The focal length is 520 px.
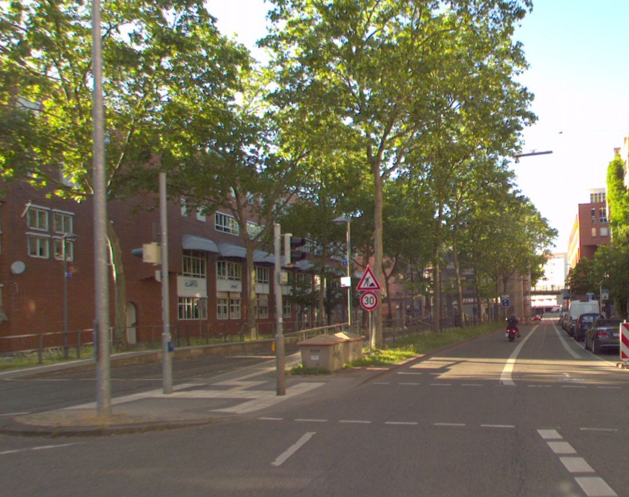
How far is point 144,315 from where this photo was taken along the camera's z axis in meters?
46.3

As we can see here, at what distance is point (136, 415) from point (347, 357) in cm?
719

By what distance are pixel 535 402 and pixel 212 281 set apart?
158 feet

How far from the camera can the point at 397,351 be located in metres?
18.7

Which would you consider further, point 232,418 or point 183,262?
point 183,262

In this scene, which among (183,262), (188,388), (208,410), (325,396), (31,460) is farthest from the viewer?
(183,262)

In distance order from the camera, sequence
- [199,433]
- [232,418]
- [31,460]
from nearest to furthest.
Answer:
[31,460]
[199,433]
[232,418]

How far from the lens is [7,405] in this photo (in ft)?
37.7

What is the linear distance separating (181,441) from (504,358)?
1290 centimetres

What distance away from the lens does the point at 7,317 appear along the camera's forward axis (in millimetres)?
36813

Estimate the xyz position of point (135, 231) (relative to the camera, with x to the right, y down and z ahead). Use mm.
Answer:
(-13231, -1011, 46593)

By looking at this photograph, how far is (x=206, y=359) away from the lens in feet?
74.5

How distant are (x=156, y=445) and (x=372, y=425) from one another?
2666mm

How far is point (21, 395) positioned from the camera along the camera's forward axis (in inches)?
510

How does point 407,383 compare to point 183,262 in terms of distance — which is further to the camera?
point 183,262

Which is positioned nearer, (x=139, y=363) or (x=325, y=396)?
(x=325, y=396)

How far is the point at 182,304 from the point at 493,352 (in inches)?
1413

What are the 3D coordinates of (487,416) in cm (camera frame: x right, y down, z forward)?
(259, 248, 724)

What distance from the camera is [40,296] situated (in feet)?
127

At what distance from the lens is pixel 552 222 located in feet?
205

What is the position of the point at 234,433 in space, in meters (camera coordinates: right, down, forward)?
(-0.99, 2.42, 7.15)

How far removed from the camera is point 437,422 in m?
7.06

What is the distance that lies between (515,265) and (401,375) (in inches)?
2435
